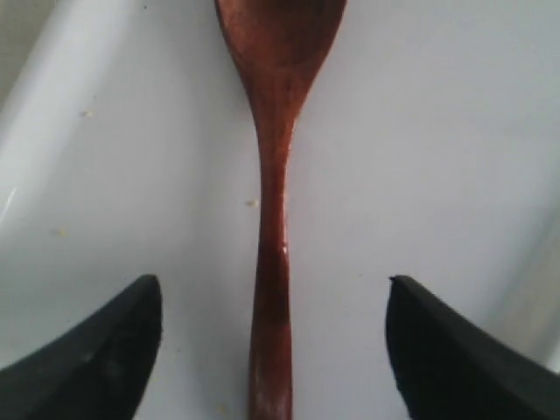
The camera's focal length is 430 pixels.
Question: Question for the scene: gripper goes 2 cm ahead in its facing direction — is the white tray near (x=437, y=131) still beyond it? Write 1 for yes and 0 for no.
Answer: 1

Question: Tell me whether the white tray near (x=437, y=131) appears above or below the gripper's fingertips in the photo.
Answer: above

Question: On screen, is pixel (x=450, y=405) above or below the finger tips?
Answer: below

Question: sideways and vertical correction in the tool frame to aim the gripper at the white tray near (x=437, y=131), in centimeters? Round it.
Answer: 5 cm to the right / 4 cm up

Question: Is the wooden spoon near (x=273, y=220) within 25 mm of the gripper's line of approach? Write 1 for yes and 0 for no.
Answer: 1

